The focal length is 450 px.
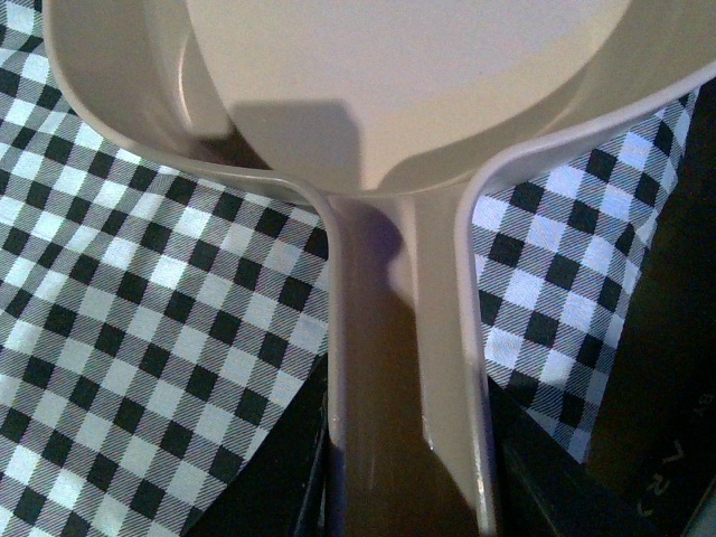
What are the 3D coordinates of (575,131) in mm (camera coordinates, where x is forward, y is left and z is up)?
(85, -42, 27)

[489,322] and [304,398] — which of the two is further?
[489,322]

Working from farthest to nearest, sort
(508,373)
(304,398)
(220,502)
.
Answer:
(508,373) > (304,398) > (220,502)

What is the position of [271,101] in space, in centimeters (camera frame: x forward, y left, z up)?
(17.2, 3.3, 6.7)

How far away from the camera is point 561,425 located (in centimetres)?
14.9

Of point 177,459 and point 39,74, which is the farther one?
point 39,74

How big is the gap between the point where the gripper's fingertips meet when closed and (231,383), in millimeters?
81

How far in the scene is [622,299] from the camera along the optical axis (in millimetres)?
156

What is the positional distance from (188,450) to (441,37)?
177 millimetres

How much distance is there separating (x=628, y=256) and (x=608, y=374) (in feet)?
0.138

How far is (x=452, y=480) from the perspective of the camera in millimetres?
78

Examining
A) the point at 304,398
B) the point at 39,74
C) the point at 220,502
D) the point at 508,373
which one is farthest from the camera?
the point at 39,74

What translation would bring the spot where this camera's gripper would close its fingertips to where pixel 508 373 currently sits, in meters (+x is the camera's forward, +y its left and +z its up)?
(0.047, -0.041, -0.011)

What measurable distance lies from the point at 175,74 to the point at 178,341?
10.6 centimetres

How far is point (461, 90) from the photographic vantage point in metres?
0.161

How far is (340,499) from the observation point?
0.073 meters

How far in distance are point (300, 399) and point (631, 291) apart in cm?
13.5

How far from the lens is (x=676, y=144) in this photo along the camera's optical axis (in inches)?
6.44

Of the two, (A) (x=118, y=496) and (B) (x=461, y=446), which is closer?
(B) (x=461, y=446)

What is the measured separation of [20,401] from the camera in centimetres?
17.2

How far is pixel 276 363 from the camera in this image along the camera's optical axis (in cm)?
15.8

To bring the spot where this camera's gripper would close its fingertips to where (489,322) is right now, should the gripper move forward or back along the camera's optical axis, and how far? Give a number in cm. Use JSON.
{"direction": "forward", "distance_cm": 4.9}

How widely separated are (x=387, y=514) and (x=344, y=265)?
48 mm

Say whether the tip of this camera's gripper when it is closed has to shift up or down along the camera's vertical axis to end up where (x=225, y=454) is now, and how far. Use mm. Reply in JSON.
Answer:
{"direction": "down", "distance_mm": 42}

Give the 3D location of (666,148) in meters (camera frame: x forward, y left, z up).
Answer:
(0.161, -0.112, 0.046)

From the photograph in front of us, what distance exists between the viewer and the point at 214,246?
0.171m
